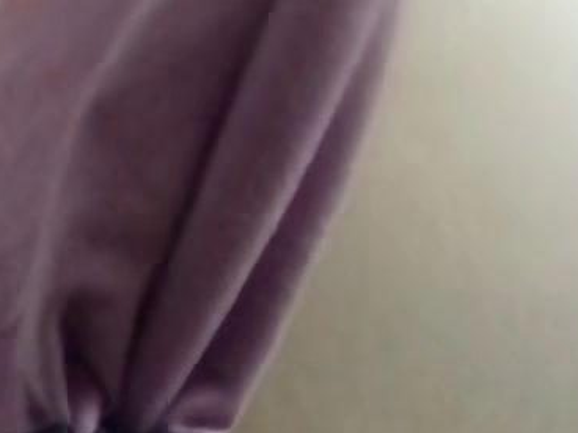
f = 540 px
does the spot at (x=371, y=118) sit closer to the lens than the spot at (x=358, y=400) does
Answer yes or no. Answer: No.
At what distance from the camera does the spot at (x=468, y=162) appear? Answer: 166 mm.
Any idea how far the spot at (x=519, y=174) is from the spot at (x=387, y=320)? Answer: 66 mm.
For this image, determine the depth of the spot at (x=429, y=234). Answer: 154 mm.
What's the depth to the spot at (x=489, y=149)? Answer: 167 mm.
how far is it the spot at (x=429, y=234) to the spot at (x=489, y=149) Answer: 39 mm.
How much distance separates the camera from the spot at (x=519, y=174)? Answer: 161 mm.
